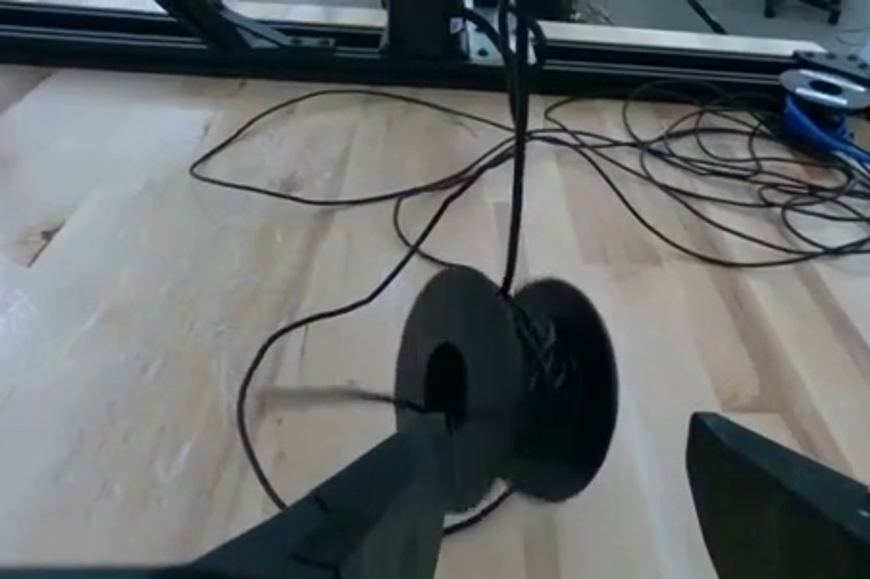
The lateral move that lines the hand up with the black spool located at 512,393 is 1.0 cm left.
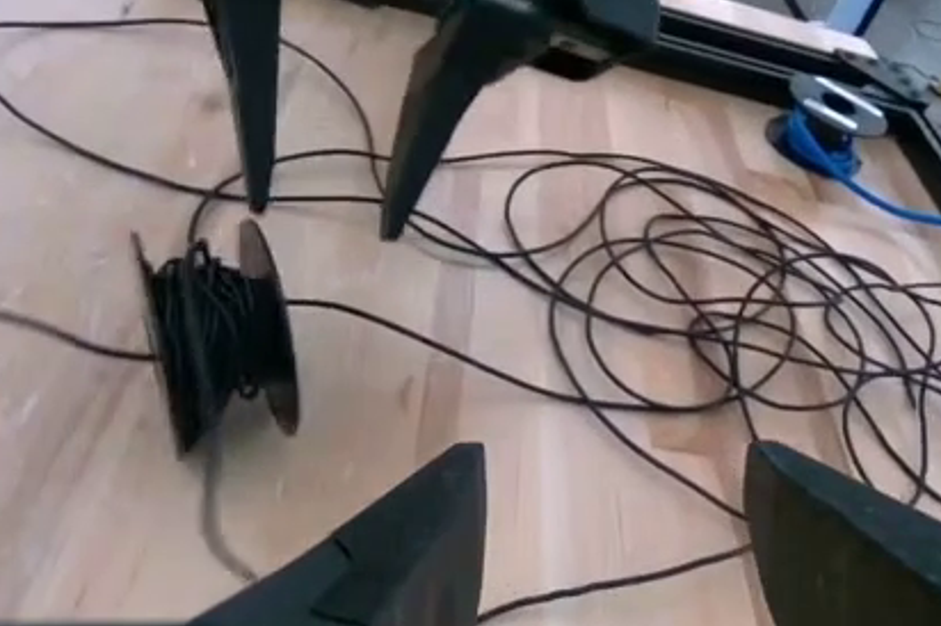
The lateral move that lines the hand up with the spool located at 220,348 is 10.4 cm left.
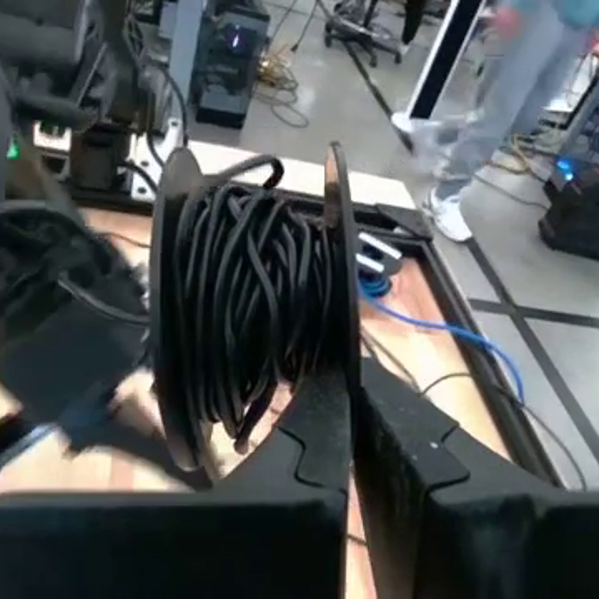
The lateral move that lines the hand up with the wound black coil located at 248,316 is 2.1 cm left.
